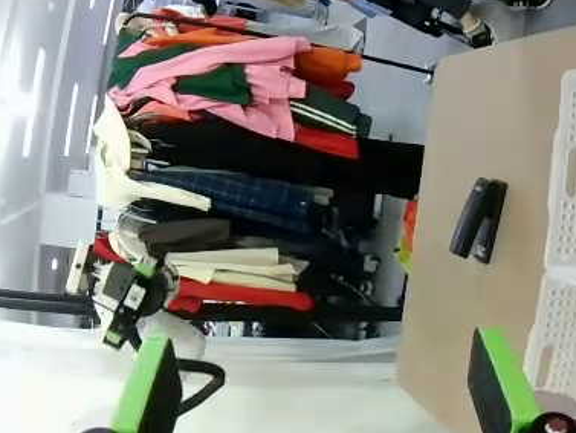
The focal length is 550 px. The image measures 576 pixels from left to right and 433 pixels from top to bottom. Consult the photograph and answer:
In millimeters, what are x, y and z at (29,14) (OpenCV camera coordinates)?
(-1988, -1503, 3716)

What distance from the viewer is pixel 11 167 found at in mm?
4035

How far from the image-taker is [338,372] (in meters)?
2.079

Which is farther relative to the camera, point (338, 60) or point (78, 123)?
point (78, 123)

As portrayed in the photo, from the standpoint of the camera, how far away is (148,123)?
1727mm

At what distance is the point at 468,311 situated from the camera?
78.8 cm

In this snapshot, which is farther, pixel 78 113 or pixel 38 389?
pixel 78 113

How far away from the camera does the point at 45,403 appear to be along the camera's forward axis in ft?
4.938

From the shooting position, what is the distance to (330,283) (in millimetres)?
2833

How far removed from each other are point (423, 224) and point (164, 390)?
2.801 ft

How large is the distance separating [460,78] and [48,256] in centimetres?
529.5

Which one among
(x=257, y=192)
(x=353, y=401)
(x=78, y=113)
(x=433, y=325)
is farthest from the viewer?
(x=78, y=113)

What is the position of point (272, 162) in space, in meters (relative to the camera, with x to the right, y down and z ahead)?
(-0.051, -0.175, 1.810)

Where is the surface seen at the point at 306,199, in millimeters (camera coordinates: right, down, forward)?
(61, -56, 1867)

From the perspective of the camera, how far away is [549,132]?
64.5 centimetres

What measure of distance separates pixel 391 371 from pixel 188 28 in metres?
1.551

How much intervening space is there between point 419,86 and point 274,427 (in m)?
1.653

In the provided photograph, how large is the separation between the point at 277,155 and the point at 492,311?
1.166 meters

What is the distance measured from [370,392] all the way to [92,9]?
5133 mm

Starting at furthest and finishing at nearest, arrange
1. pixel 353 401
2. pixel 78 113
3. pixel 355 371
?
pixel 78 113, pixel 355 371, pixel 353 401

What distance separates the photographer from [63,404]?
1.519m

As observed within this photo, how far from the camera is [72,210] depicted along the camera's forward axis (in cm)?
531.0

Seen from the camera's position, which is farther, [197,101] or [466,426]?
[197,101]
